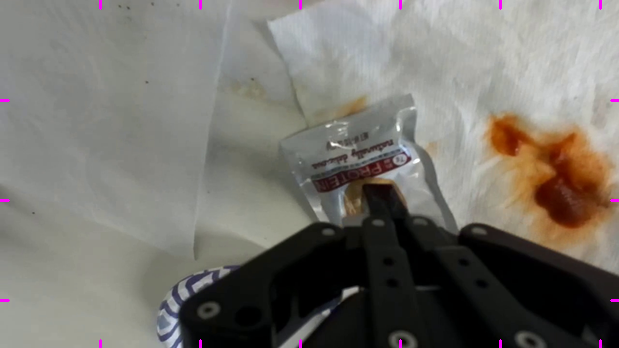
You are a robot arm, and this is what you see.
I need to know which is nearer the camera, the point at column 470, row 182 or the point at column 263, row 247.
The point at column 470, row 182
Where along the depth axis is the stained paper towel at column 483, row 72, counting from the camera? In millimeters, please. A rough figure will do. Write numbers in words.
One hundred fifty-five millimetres
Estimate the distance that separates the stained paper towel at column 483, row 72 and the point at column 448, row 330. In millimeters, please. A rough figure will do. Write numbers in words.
One hundred seventeen millimetres
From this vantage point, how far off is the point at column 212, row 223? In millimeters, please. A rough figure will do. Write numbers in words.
Two hundred thirty millimetres
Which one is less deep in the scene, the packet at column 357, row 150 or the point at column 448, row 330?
The point at column 448, row 330
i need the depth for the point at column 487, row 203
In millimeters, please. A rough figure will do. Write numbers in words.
One hundred eighty-six millimetres
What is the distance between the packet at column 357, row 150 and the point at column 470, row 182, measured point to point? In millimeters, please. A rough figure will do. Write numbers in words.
Sixty millimetres
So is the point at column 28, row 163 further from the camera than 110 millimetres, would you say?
Yes
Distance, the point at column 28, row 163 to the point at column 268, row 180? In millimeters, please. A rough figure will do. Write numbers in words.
One hundred sixty-five millimetres
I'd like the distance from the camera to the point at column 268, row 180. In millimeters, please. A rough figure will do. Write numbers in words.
Two hundred five millimetres
